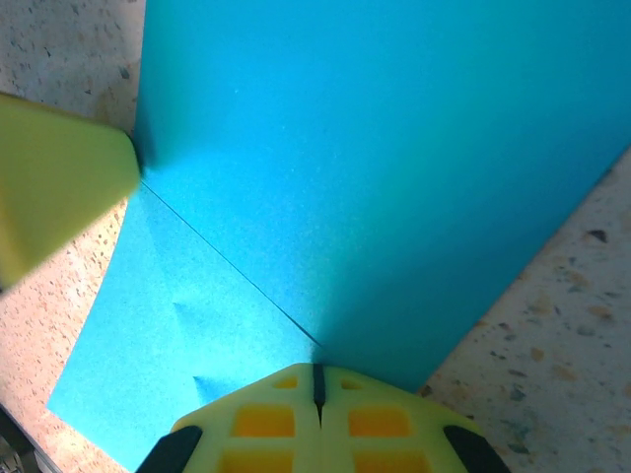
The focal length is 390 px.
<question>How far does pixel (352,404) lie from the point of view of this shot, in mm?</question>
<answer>roughly 69 mm</answer>
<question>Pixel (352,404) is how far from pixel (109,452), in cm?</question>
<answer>roughly 19.5 cm</answer>
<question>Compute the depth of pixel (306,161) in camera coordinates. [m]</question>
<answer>roughly 0.077 m</answer>
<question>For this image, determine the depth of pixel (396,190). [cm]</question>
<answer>roughly 6.8 cm</answer>
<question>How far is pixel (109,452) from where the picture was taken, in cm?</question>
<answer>roughly 20.2 cm</answer>
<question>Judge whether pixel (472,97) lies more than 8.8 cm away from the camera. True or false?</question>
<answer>false</answer>
